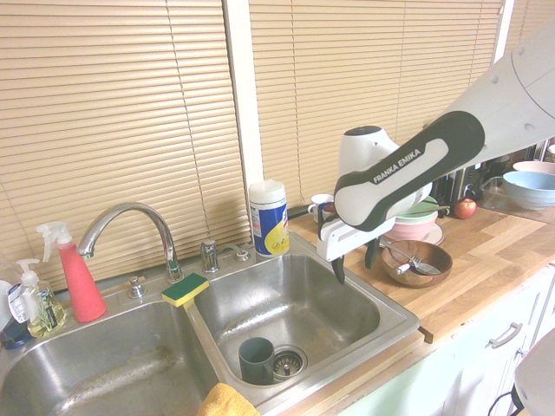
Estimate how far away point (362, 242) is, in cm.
73.3
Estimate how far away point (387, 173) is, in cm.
47.6
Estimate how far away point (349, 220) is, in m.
0.549
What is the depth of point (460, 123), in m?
0.393
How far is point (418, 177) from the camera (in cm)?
44.4
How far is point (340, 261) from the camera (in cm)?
73.2
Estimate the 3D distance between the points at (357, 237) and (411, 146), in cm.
31.3
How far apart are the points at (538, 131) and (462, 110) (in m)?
0.079
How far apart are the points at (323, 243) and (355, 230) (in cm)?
7.9
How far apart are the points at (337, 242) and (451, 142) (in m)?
0.334
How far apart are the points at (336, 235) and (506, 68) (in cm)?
39.2
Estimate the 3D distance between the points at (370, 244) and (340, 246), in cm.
11.7
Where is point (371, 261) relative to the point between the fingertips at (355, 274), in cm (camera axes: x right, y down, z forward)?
3.8, -3.1, -0.3
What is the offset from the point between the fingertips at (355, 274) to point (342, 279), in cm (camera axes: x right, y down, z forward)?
-3.8, 0.4, -3.9
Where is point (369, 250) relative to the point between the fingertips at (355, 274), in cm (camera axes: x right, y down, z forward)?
3.1, -5.8, -1.1
